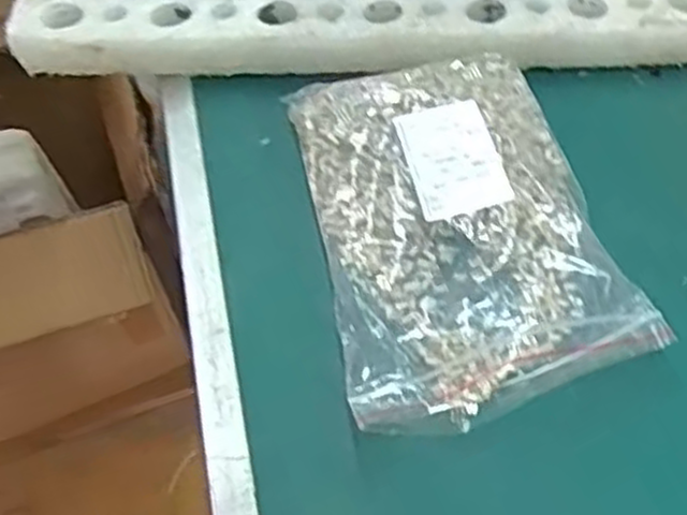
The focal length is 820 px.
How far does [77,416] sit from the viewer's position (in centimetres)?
127.9

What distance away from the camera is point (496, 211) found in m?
0.440

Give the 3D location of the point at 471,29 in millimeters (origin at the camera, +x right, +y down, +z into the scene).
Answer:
(88, -156, 553)

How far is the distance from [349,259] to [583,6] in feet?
0.872

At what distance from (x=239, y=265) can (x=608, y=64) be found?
28.3 centimetres

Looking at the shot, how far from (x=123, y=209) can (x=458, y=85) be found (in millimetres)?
539

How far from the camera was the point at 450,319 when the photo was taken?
433 millimetres

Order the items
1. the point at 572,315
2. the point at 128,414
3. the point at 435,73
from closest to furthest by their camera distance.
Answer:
the point at 572,315, the point at 435,73, the point at 128,414

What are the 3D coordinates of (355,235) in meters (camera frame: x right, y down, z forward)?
(0.008, -0.013, 0.471)

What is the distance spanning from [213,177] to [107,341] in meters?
0.657

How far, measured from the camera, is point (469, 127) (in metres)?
0.474

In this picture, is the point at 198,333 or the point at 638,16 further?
the point at 638,16

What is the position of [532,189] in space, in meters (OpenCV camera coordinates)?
(0.111, -0.040, 0.470)

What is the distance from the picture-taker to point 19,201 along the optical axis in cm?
89.4

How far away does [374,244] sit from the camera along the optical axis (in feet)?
1.520

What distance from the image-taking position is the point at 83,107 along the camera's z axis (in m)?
1.029

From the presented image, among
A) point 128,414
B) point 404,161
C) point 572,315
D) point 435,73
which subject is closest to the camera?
point 572,315

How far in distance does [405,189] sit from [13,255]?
624 millimetres

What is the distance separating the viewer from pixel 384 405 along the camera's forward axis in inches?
15.45

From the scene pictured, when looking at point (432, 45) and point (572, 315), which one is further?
point (432, 45)

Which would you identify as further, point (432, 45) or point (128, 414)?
point (128, 414)

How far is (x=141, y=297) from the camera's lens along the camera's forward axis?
3.148 ft
